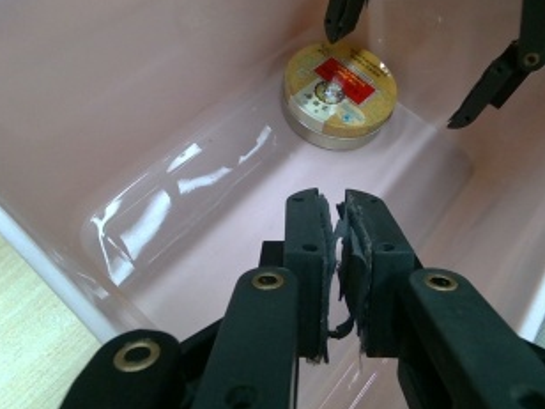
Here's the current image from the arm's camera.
### Pick the nearer of the pink walls at <57, 98> and the spot at pixel <46, 9>.
the spot at pixel <46, 9>

### What's the range from the camera to the round gold tin at <340, 91> (inches)?
8.9 in

### Say which is more distant from the camera: the spot at pixel <423, 308> or the spot at pixel <107, 48>.
the spot at pixel <107, 48>

